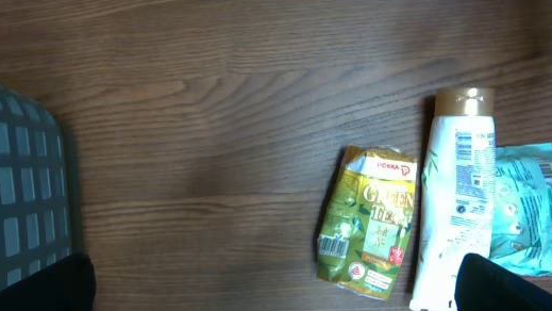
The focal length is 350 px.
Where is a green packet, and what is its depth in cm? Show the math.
Location: (364, 238)
Endpoints: (349, 288), (389, 148)
Span in pixels = √((389 - 349)² + (288 - 148)²) = 146 px
Real span ≈ 12.8 cm
Distance = focal length · real span / span in pixels = 350 · 12.8 / 146 = 30.7 cm
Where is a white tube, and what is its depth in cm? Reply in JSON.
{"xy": [457, 177], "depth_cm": 30.9}
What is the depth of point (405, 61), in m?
0.354
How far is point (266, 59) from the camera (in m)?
0.362
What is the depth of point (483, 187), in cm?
30.1
